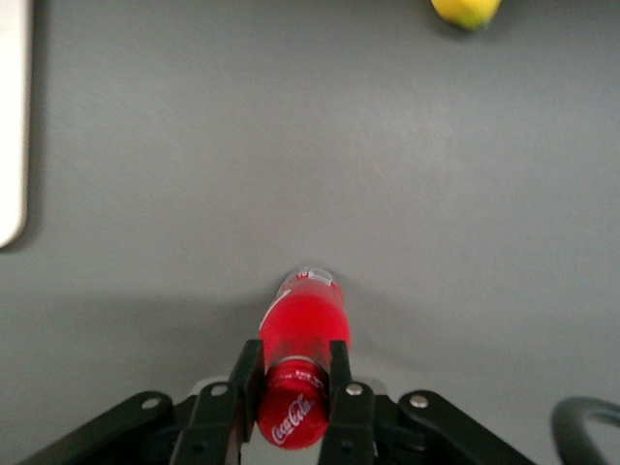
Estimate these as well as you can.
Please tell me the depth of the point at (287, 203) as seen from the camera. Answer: 320 mm
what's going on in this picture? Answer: a black gripper is around a red coca-cola bottle on a grey surface, with a yellow object at the top edge, a pale object at the left and a dark curved cable-like thing at the lower right.
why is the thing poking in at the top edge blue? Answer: it isn't blue, the thing at the top edge is yellow.
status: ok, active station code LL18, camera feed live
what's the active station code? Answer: the active station code is LL18.
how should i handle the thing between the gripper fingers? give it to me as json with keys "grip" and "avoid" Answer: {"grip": "hold it firmly but gently so it doesn't slip", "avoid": "squeezing too hard or shaking it"}
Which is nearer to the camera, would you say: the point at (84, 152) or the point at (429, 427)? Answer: the point at (429, 427)
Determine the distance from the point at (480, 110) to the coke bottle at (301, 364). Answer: 277 mm
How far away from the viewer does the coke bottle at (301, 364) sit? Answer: 142 mm
